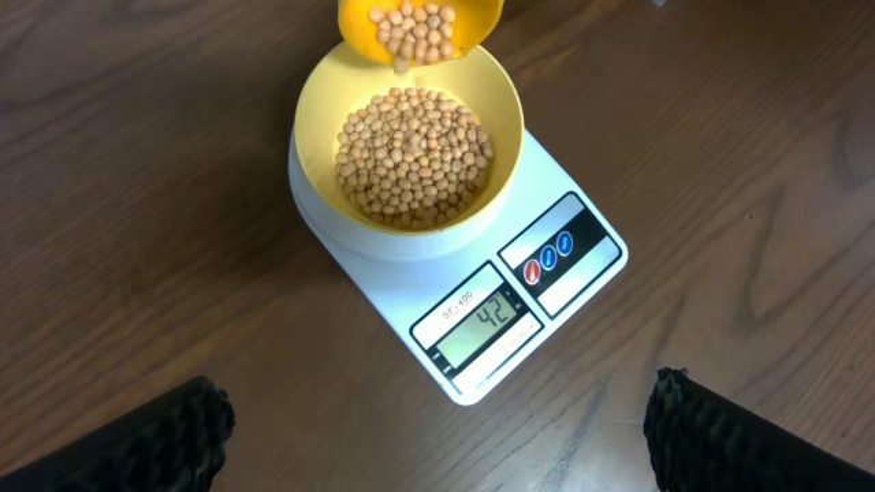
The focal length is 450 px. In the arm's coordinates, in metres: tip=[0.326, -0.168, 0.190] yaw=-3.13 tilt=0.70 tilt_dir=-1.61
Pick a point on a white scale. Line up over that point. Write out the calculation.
White scale: pixel (475, 289)
Going straight down, the gripper lands at: (425, 373)
Error right in the image ≈ 0.030 m
Error up in the image ≈ 0.052 m
Image right, in the arm's axes = (cos(yaw), sin(yaw)) = (cos(-3.13), sin(-3.13)) = (-1.000, -0.012)
Image up, in the arm's axes = (-sin(yaw), cos(yaw)) = (0.012, -1.000)
Move = error right * image right + error up * image up = 0.030 * (-1.000, -0.012) + 0.052 * (0.012, -1.000) = (-0.029, -0.052) m
Goal = tip + move = (0.326, -0.168) + (-0.029, -0.052) = (0.297, -0.220) m
Distance to move = sqrt((-0.029)^2 + (-0.052)^2) = 0.060 m
Lined up before moving (within 0.02 m)? 0.060 >= 0.02, so no
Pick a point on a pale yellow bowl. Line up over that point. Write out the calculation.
Pale yellow bowl: pixel (347, 79)
Going straight down, the gripper lands at: (425, 373)
Error right in the image ≈ -0.048 m
Error up in the image ≈ 0.163 m
Image right, in the arm's axes = (cos(yaw), sin(yaw)) = (cos(-3.13), sin(-3.13)) = (-1.000, -0.012)
Image up, in the arm's axes = (-sin(yaw), cos(yaw)) = (0.012, -1.000)
Move = error right * image right + error up * image up = -0.048 * (-1.000, -0.012) + 0.163 * (0.012, -1.000) = (0.050, -0.162) m
Goal = tip + move = (0.326, -0.168) + (0.050, -0.162) = (0.376, -0.330) m
Distance to move = sqrt(0.050^2 + (-0.162)^2) = 0.170 m
Lined up before moving (within 0.02 m)? 0.170 >= 0.02, so no
